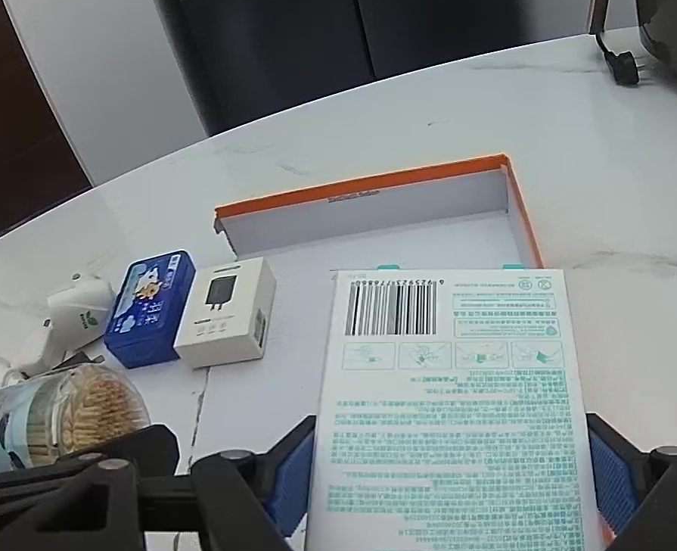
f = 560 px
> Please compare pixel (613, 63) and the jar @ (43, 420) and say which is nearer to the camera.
the jar @ (43, 420)
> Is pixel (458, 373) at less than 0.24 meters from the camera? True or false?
true
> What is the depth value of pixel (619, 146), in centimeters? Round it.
approximately 45 centimeters
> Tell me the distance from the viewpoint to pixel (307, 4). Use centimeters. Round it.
approximately 127 centimeters
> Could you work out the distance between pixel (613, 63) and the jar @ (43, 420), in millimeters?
approximately 594 millimeters
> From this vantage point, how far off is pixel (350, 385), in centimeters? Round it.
approximately 13 centimeters
